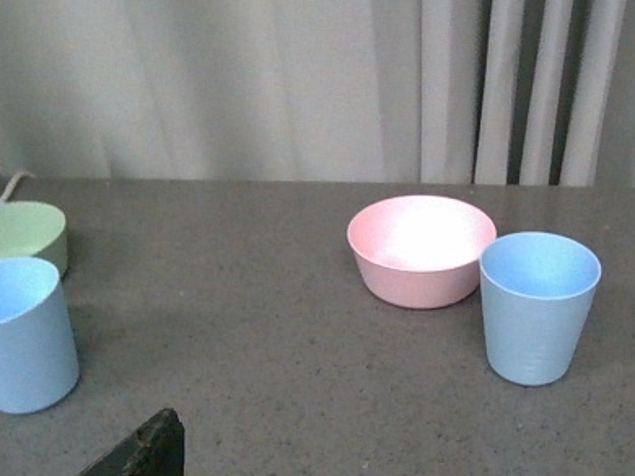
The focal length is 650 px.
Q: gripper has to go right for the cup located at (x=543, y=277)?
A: Yep.
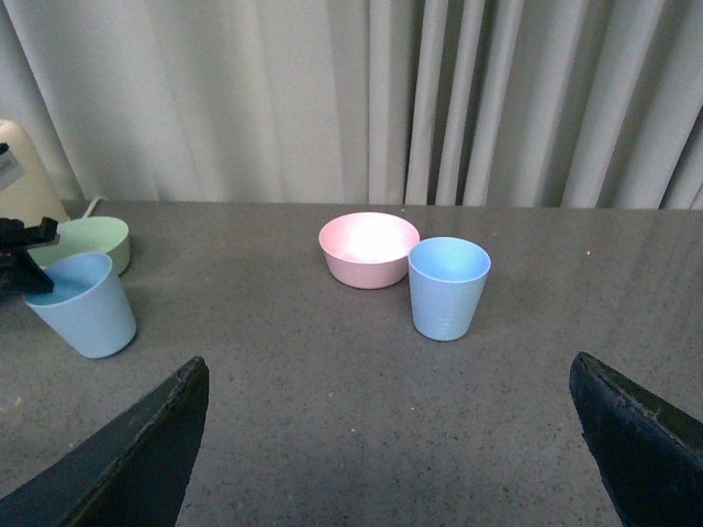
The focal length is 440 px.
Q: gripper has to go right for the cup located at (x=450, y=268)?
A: Yep.
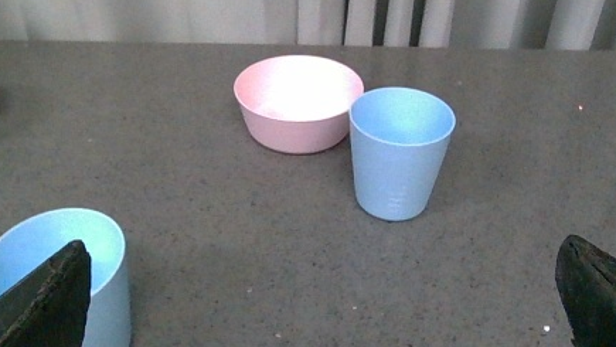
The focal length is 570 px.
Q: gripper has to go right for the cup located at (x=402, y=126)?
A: Yep.
